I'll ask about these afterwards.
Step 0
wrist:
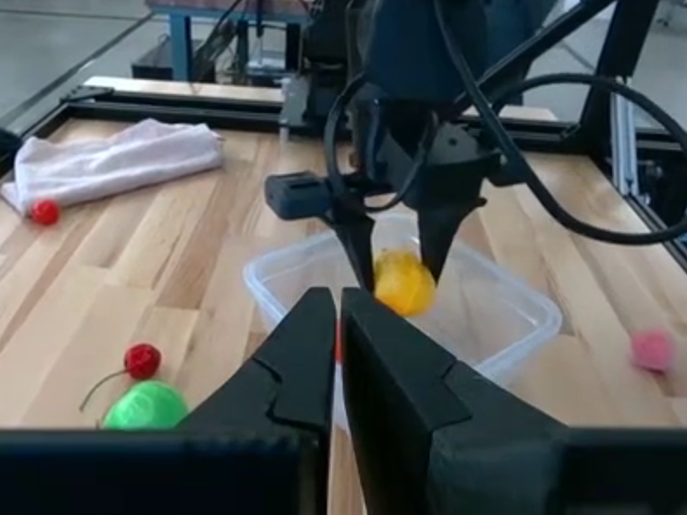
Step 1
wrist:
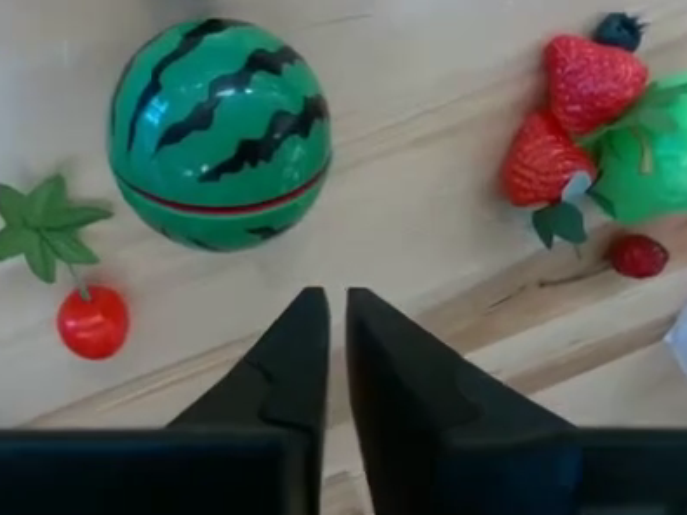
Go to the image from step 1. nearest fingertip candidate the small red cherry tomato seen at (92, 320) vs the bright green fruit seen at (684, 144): small red cherry tomato
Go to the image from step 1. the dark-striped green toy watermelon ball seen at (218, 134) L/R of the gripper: left
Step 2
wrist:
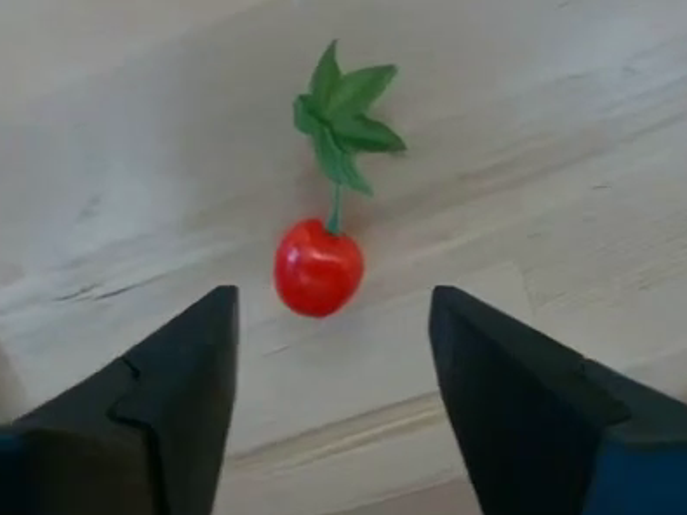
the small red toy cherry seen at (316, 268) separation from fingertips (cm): 3.8
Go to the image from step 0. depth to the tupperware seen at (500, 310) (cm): 48.1
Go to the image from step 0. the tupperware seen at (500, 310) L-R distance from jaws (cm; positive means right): +16.4
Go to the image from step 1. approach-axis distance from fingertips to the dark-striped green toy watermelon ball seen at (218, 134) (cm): 3.3
